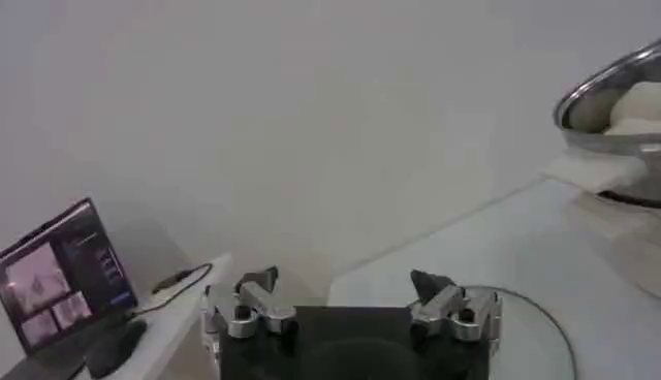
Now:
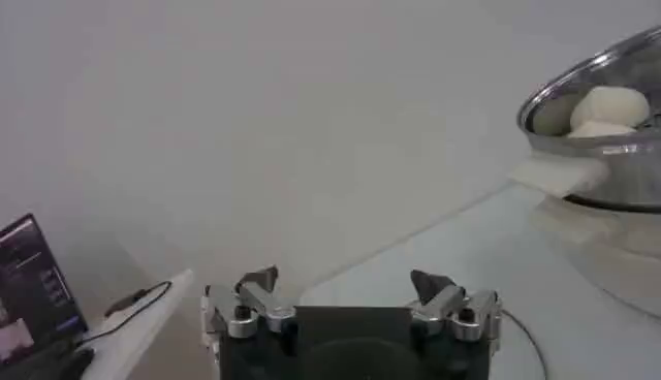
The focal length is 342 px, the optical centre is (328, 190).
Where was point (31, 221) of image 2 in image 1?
[89, 204]
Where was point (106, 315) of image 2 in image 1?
[154, 292]
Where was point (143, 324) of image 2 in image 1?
[188, 301]
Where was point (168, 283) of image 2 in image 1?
[210, 265]
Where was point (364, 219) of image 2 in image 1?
[394, 210]
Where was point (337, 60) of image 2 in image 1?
[372, 54]
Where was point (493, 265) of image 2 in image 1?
[523, 259]
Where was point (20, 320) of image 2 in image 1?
[79, 292]
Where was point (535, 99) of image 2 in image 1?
[573, 95]
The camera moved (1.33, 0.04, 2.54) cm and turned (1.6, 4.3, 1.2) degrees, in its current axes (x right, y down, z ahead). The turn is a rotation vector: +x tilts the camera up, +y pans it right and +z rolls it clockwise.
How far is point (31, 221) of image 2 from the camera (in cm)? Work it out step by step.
In image 1: (89, 204)
Lens distortion: small
With the camera's turn undone = (89, 204) rotated by (-1.6, -4.3, -1.2) degrees = (49, 220)
Disparity in x = 49 − 31 = 18 px
Pixels from centre = 49 − 328 = -279 px
Depth = (focal length × move right − pixels from centre × move ahead) ÷ disparity = (342 × 1.33 − (-279) × 2.54) ÷ 18 = (454.86 − (-708.66)) ÷ 18 = 1163.52 ÷ 18 = 64.6 cm
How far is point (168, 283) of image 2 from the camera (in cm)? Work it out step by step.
In image 1: (210, 265)
Lens distortion: small
With the camera's turn undone = (210, 265) rotated by (-1.6, -4.3, -1.2) degrees = (181, 280)
Disparity in x = 181 − 168 = 13 px
Pixels from centre = 181 − 328 = -147 px
Depth = (focal length × move right − pixels from centre × move ahead) ÷ disparity = (342 × 1.33 − (-147) × 2.54) ÷ 13 = (454.86 − (-373.38)) ÷ 13 = 828.24 ÷ 13 = 63.7 cm
